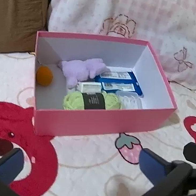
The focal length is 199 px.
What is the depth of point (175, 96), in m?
0.532
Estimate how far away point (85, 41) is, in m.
0.453
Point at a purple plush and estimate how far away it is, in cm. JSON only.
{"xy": [83, 68], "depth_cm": 45.3}
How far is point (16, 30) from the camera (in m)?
0.455
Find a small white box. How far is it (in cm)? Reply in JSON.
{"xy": [89, 86], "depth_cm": 40.2}
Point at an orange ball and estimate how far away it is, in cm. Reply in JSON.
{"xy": [44, 74], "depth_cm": 45.5}
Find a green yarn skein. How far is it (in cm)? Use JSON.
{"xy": [92, 101], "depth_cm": 38.5}
